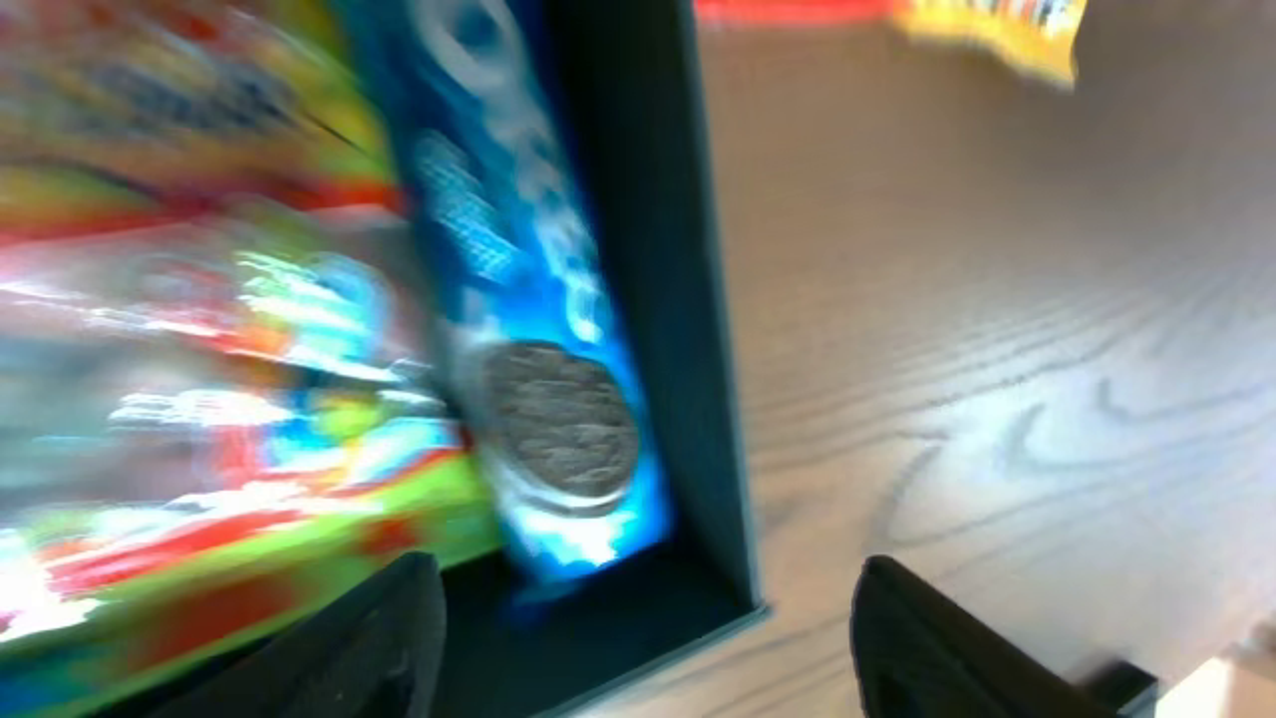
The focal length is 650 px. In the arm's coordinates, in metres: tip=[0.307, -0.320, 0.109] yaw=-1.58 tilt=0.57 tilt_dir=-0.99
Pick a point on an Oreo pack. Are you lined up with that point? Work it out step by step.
Oreo pack: at (539, 365)
Where the gripper would land: (509, 467)
Error right in the image ≈ 0.008 m
Error up in the image ≈ 0.023 m
Image right, in the arm's axes = (cos(yaw), sin(yaw)) = (cos(-1.58), sin(-1.58)) = (-0.009, -1.000)
Image up, in the arm's axes = (-sin(yaw), cos(yaw)) = (1.000, -0.009)
Move = error right × image right + error up × image up = 0.008 × (-0.009, -1.000) + 0.023 × (1.000, -0.009) = (0.023, -0.008) m
Target = tip + move = (0.307, -0.320) + (0.023, -0.008) = (0.330, -0.328) m
Distance to move = √(0.023² + (-0.008)²) = 0.024 m
Lined up (within 0.02 m)? 0.024 ≥ 0.02, so no
